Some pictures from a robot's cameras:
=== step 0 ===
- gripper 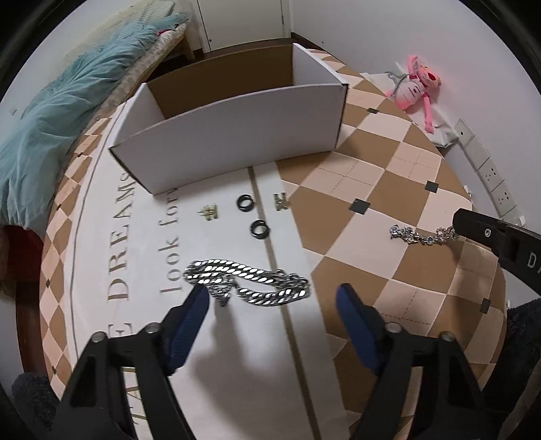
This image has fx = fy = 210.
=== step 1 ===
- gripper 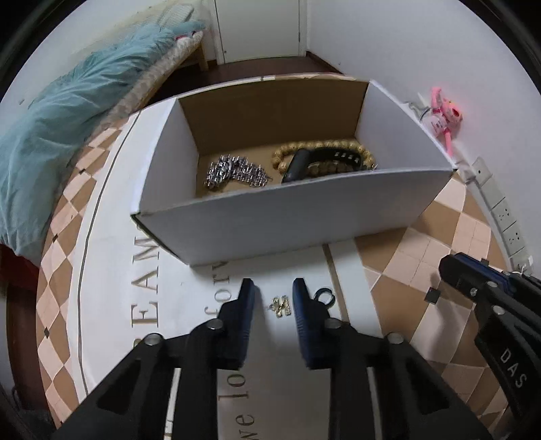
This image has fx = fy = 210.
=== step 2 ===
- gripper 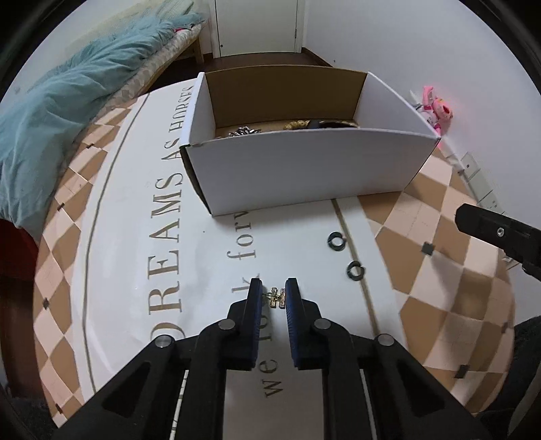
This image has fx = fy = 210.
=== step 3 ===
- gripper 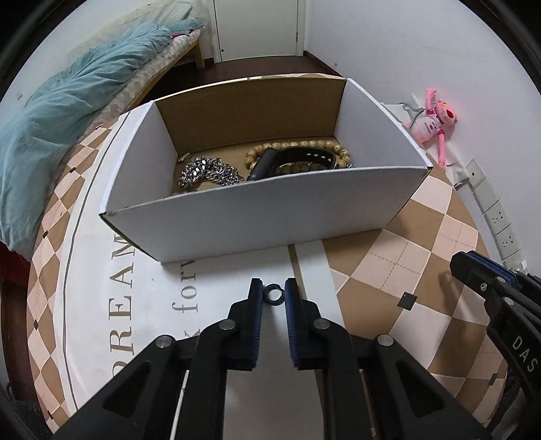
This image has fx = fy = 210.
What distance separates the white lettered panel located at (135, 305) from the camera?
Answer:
The depth of the white lettered panel located at (135, 305) is 12.2 centimeters.
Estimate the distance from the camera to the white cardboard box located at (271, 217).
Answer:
The estimated depth of the white cardboard box located at (271, 217) from the camera is 10.7 centimeters.
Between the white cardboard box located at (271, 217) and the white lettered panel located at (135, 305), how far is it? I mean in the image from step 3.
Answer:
The white lettered panel located at (135, 305) and the white cardboard box located at (271, 217) are 12.0 centimeters apart.
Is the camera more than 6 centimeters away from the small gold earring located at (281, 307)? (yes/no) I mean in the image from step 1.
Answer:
Yes
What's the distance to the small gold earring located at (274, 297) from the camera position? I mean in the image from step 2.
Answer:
The camera is separated from the small gold earring located at (274, 297) by 12.8 centimeters.
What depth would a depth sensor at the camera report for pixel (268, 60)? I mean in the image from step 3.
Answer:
Pixel (268, 60) is at a depth of 155.2 centimeters.
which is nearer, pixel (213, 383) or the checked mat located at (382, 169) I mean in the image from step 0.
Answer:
Between pixel (213, 383) and the checked mat located at (382, 169), the one more in the foreground is pixel (213, 383).
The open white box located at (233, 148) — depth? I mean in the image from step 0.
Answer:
Looking through the camera, the open white box located at (233, 148) is about 15.1 centimeters away.
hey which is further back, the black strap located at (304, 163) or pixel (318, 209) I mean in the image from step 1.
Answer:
Between the black strap located at (304, 163) and pixel (318, 209), the greater distance from the camera belongs to the black strap located at (304, 163).
